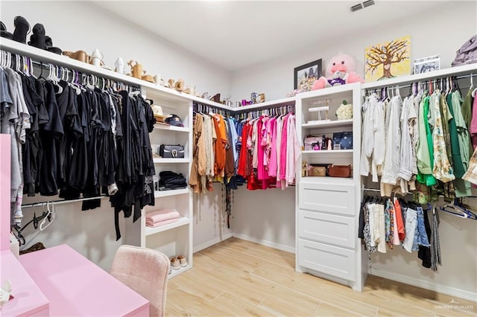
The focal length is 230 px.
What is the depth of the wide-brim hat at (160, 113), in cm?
223.0
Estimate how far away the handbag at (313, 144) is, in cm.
255.3
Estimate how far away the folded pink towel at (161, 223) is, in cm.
236.1
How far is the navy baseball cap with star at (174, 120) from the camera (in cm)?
245.7
